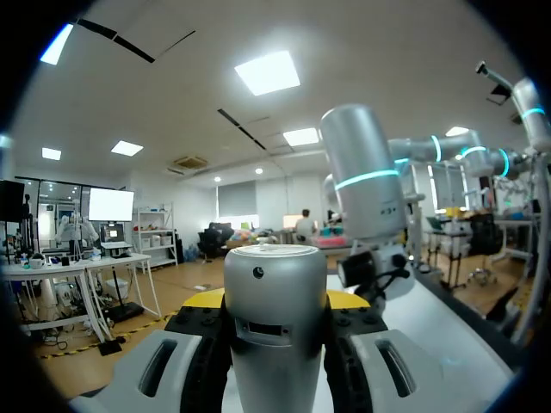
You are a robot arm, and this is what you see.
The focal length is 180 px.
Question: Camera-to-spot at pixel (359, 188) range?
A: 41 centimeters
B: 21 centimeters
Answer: B

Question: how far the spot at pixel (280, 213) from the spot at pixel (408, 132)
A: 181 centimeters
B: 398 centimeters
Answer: B

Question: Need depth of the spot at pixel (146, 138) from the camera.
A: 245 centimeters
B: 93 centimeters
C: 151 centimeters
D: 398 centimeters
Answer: A

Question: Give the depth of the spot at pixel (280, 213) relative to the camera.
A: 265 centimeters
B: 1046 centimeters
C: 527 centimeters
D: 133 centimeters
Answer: C

